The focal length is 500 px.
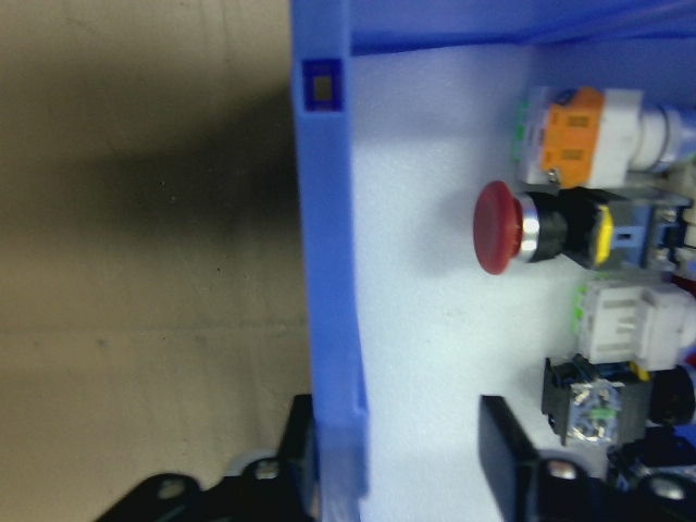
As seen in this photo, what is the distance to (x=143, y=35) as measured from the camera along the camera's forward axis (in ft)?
0.815

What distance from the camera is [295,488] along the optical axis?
109mm

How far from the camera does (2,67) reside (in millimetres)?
251

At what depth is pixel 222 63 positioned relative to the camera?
0.252m

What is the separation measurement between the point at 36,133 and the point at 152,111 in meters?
0.062

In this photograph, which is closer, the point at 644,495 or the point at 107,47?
the point at 644,495

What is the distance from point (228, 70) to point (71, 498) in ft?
0.945

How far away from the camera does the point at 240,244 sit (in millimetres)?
278

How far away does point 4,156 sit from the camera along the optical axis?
0.262 meters

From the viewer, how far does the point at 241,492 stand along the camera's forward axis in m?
0.103

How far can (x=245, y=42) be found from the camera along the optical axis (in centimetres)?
25.0

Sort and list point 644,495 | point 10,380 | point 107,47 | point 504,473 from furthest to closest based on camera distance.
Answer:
point 10,380 > point 107,47 > point 504,473 > point 644,495

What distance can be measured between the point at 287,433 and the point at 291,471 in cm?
1.7

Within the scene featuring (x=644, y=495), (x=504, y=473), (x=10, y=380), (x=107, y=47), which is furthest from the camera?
(x=10, y=380)

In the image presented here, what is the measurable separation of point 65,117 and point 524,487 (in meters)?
0.266

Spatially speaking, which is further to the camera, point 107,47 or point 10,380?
point 10,380

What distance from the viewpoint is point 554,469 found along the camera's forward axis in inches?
4.23

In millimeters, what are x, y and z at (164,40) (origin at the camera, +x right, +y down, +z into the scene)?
(-93, -109, 249)

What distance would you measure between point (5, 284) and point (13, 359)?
0.155 ft

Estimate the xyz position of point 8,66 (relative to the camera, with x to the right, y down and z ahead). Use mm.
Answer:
(-172, -98, 251)

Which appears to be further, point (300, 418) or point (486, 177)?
point (486, 177)

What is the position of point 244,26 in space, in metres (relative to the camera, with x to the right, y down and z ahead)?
(-0.054, -0.116, 0.249)

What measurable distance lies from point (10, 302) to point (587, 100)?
31.6cm
